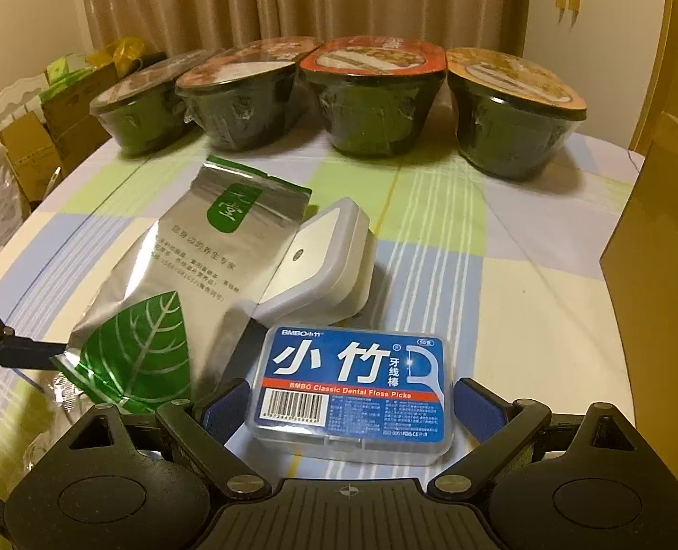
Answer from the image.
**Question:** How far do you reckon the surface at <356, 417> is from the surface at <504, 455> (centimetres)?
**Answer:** 7.4 centimeters.

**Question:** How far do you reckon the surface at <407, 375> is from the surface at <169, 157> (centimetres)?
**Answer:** 35.9 centimeters.

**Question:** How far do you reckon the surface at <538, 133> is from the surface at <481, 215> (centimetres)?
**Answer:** 8.7 centimeters.

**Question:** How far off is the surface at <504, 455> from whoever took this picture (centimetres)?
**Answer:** 6.2 centimeters.

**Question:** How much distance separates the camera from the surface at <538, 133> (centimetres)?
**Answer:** 23.5 centimeters.

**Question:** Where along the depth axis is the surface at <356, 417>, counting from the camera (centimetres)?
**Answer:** 12.8 centimeters.

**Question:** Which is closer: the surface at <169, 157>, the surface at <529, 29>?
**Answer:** The surface at <169, 157>.

